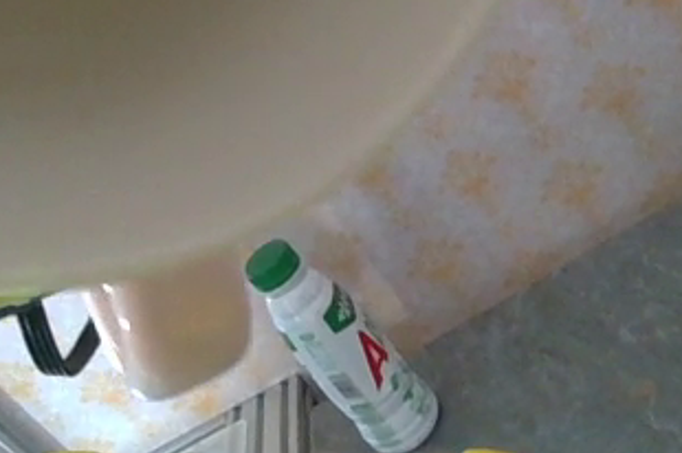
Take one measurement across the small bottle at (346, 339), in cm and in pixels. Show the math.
Physical span ≈ 6.0 cm
Edges: (308, 373), (368, 321)
Apparent span = √((368 − 308)² + (373 − 321)²) = 79 px
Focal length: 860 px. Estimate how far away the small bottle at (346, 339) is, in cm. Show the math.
Distance = focal length × physical span / apparent span = 860 × 6.0 / 79 = 65.3 cm
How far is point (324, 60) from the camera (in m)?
0.083
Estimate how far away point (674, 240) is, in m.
0.682
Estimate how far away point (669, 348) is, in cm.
60.4
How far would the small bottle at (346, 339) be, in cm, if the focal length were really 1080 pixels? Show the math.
Distance = focal length × physical span / apparent span = 1080 × 6.0 / 79 = 82.0 cm
